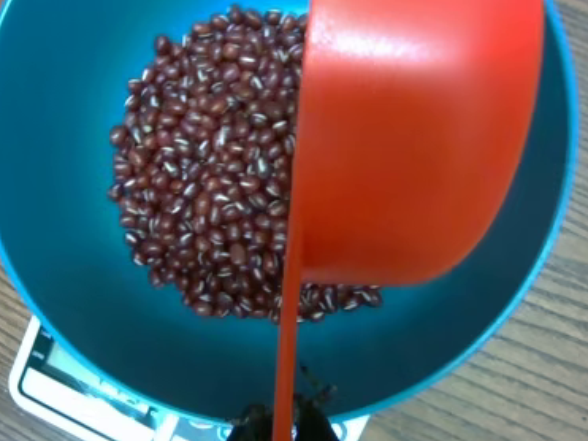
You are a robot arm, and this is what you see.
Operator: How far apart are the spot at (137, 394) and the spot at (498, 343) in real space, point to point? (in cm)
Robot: About 16.5 cm apart.
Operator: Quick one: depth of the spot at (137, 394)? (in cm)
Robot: It's roughly 13.7 cm from the lens.
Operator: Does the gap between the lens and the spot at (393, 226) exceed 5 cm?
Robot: yep
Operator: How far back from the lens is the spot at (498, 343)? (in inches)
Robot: Somewhere near 9.1 in.
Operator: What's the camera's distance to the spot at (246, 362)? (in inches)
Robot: It's about 6.6 in away.
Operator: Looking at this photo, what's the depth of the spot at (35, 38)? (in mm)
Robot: Depth: 159 mm.
